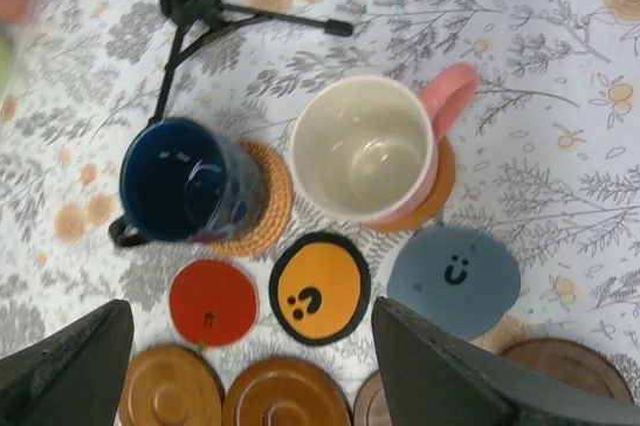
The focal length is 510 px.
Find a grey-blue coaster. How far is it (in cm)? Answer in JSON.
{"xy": [454, 282], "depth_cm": 36.2}
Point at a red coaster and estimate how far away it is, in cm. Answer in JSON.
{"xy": [213, 291], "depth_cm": 44.0}
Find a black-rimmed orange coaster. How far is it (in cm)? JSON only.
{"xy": [320, 276], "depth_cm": 40.1}
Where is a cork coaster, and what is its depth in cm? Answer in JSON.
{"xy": [261, 238], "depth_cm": 42.1}
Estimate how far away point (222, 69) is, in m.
0.445
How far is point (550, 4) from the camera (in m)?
0.342
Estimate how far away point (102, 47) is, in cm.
50.1
